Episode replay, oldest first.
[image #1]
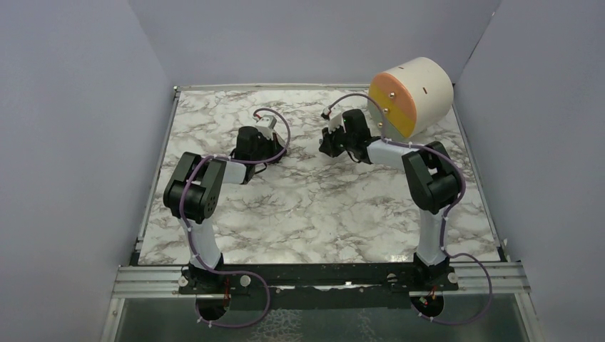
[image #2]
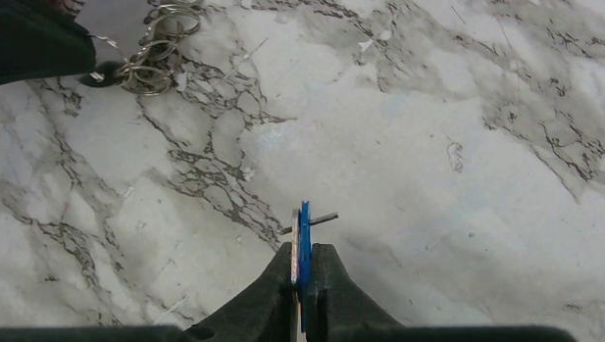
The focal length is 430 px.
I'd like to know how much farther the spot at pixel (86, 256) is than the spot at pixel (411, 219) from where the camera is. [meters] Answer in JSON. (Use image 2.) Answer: {"answer_m": 0.032}
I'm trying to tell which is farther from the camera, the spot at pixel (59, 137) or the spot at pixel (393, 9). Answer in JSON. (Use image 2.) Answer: {"answer": "spot at pixel (59, 137)"}
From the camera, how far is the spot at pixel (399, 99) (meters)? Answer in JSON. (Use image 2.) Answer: {"answer_m": 0.179}
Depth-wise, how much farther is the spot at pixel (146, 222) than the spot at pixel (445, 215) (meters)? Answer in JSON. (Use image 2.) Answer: {"answer_m": 0.030}
